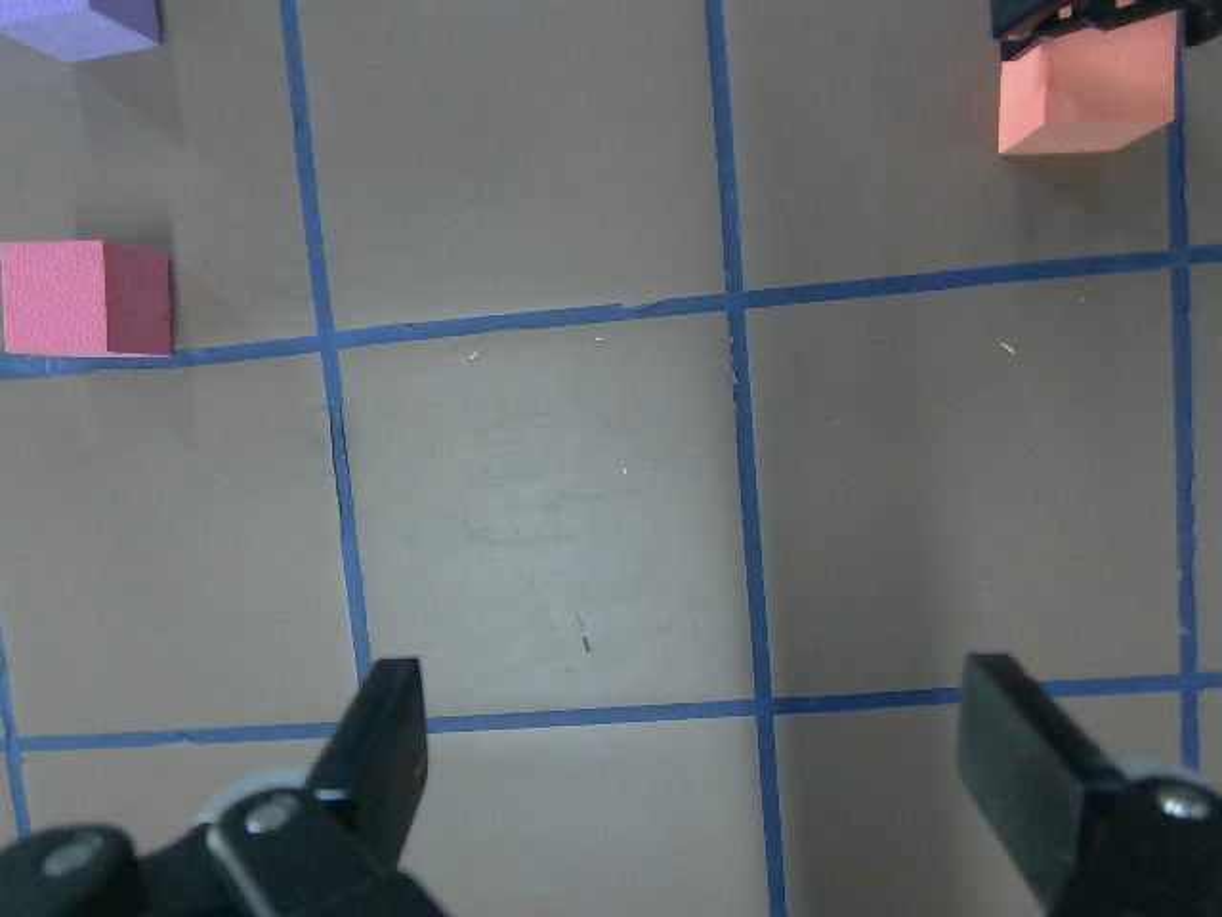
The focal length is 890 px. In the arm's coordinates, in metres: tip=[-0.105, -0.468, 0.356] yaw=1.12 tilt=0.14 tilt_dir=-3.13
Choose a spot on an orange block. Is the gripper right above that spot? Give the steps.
Orange block: pixel (1093, 90)
Going straight down, the gripper lands at: (700, 470)
Error right in the picture ≈ 0.187 m
Error up in the picture ≈ 0.186 m
Picture right, in the arm's axes = (cos(yaw), sin(yaw)) = (cos(1.12), sin(1.12)) = (0.436, 0.900)
Picture up, in the arm's axes = (-sin(yaw), cos(yaw)) = (-0.900, 0.436)
Move = error right × picture right + error up × picture up = 0.187 × (0.436, 0.900) + 0.186 × (-0.900, 0.436) = (-0.086, 0.249) m
Target = tip + move = (-0.105, -0.468) + (-0.086, 0.249) = (-0.191, -0.219) m
Distance to move = √((-0.086)² + 0.249²) = 0.263 m
Lined up (within 0.02 m)? 0.263 ≥ 0.02, so no
